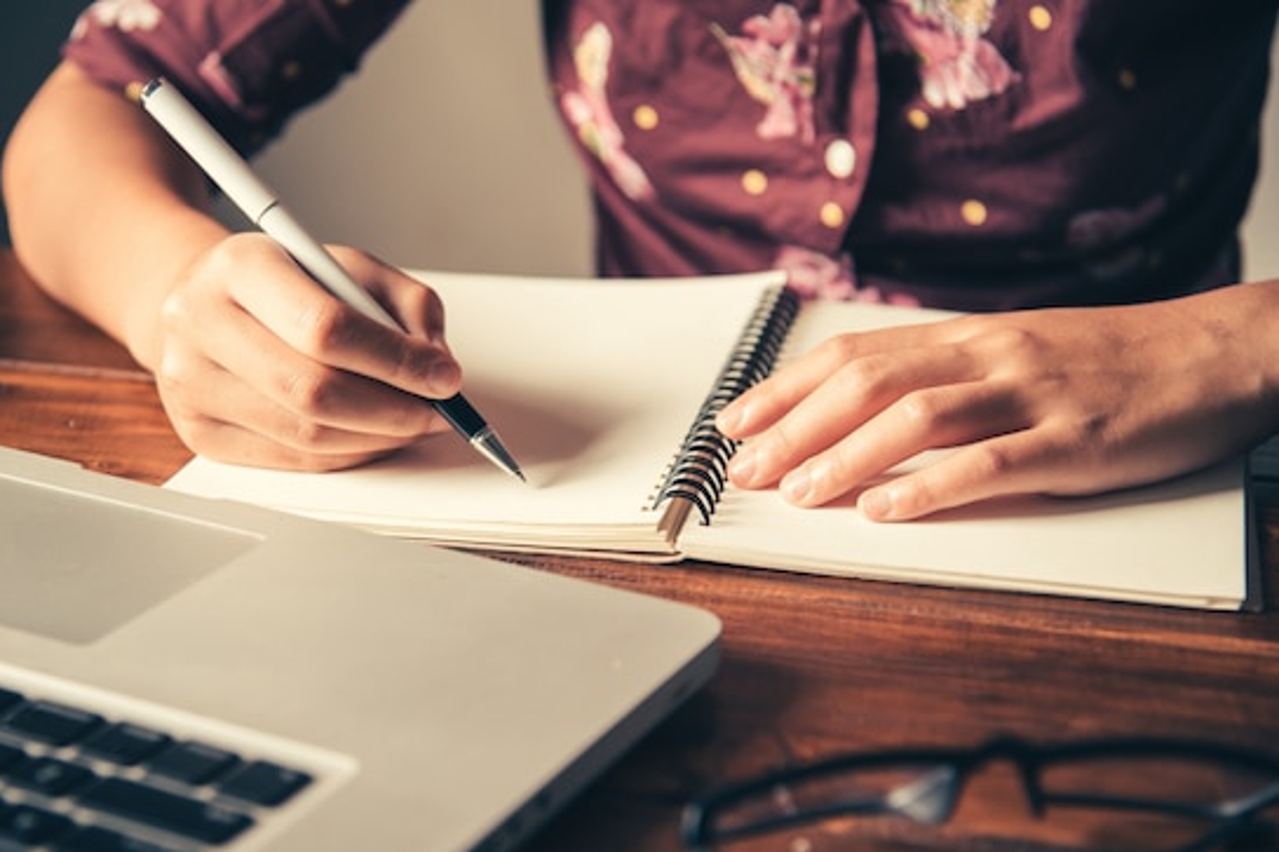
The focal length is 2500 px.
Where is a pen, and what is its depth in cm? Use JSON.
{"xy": [296, 242], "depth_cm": 62.3}
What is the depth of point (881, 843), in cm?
46.9
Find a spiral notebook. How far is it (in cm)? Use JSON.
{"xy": [667, 461], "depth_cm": 60.5}
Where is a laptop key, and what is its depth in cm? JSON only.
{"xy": [165, 810], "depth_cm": 44.9}
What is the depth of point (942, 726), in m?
0.512
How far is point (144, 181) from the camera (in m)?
0.741
